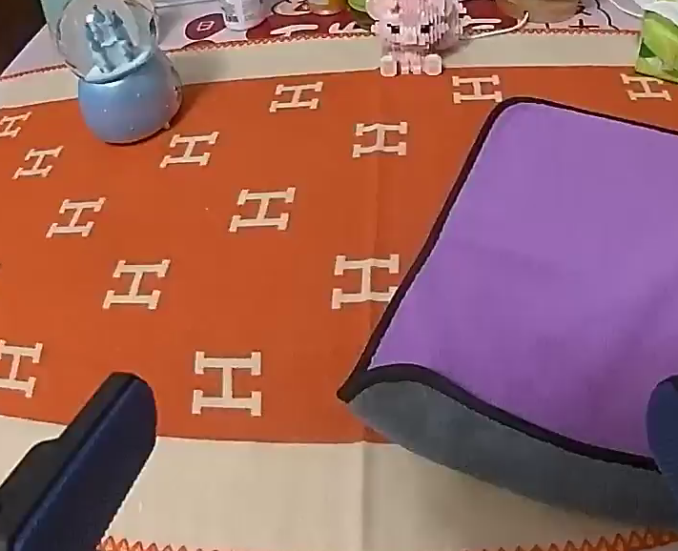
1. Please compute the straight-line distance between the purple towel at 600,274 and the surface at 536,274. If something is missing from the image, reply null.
About 4.6 cm, straight-line.
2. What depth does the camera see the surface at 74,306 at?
42.6 cm from the camera.
